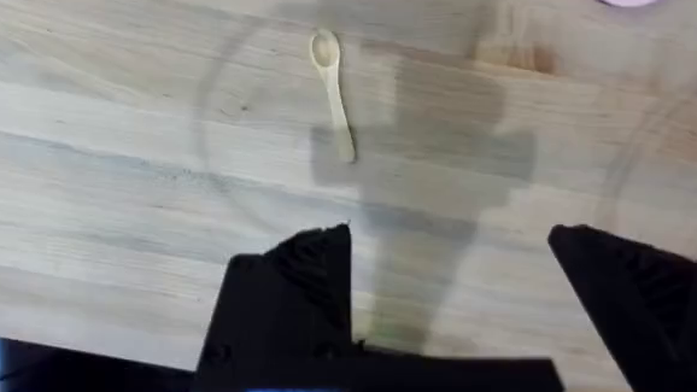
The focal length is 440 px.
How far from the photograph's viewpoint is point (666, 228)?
0.396 m

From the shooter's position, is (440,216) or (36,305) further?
(36,305)

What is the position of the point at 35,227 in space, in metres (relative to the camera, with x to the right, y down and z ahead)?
(-0.300, 0.030, 0.423)

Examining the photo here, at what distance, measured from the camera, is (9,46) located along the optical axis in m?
0.378

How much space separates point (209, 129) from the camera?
1.276ft

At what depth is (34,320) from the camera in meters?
0.452

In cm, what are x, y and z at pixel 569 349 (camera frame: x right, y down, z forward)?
(22.2, 15.3, 43.5)

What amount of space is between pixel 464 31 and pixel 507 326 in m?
0.279

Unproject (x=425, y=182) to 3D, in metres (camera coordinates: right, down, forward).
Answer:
(0.069, -0.012, 0.393)

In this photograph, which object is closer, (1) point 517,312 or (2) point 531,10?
(2) point 531,10

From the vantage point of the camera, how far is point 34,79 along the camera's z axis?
384mm

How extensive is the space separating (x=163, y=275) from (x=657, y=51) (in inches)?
18.90

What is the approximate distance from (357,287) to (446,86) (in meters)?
0.203

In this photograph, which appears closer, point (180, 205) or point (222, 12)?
point (222, 12)

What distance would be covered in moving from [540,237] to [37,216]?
473mm

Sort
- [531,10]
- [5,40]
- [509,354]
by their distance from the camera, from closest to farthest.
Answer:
[531,10] → [5,40] → [509,354]

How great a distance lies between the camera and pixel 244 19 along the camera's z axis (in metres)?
0.363

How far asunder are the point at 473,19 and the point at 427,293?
0.247 metres

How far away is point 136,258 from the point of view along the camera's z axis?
0.427m

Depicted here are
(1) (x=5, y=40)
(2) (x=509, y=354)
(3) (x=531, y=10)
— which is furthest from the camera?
(2) (x=509, y=354)

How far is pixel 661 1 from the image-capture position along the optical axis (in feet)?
1.132

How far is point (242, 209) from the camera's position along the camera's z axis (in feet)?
1.339

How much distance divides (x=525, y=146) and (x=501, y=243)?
91mm
